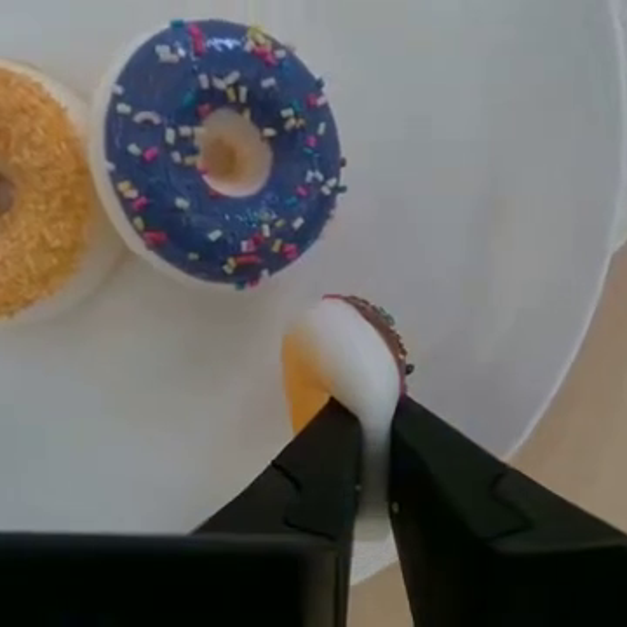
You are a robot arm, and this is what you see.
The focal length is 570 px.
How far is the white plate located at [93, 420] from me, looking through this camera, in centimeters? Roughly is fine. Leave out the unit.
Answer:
13
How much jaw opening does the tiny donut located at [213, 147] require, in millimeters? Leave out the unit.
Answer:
45
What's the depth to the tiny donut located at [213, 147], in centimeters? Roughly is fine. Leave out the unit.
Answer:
10
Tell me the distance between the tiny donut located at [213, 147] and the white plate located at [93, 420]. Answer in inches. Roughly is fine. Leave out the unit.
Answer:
3
